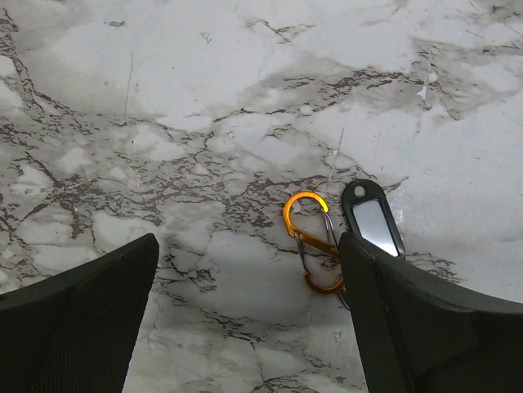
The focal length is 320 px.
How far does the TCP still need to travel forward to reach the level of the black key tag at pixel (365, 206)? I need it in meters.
0.017 m.

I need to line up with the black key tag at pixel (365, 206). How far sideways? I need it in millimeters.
57 mm to the right.

